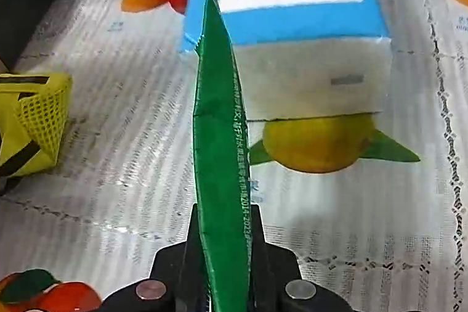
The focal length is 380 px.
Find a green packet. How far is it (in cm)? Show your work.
Position in the image: (218, 131)
Edges: (196, 198), (250, 195)
Size in pixels = √((250 − 196)² + (198 − 195)²) = 54 px
Physical size ≈ 1.2 cm
Distance from the camera = focal length × physical size ÷ size in pixels = 380 × 1.2 ÷ 54 = 8.4 cm
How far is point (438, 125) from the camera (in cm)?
16.8
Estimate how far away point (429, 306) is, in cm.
12.2
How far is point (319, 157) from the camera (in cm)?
17.4
